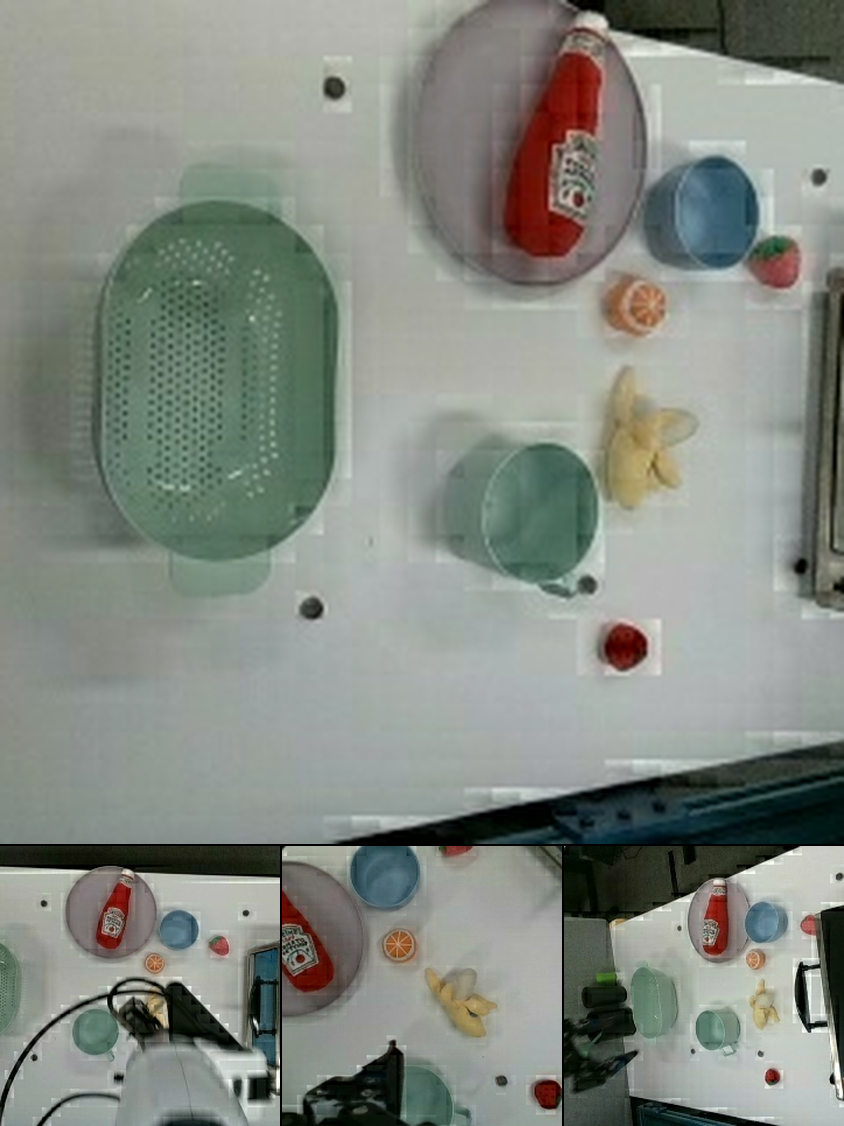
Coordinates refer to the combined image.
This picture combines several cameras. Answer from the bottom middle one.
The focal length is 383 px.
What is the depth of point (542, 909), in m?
0.62
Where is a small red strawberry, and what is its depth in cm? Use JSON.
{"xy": [547, 1093], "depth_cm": 60.4}
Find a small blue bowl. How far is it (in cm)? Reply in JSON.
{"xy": [384, 875], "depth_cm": 60.1}
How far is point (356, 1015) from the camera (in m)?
0.61
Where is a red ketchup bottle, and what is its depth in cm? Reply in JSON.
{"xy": [292, 939], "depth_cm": 52.9}
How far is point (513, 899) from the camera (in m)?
0.62
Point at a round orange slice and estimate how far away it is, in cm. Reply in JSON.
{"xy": [399, 944], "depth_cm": 59.7}
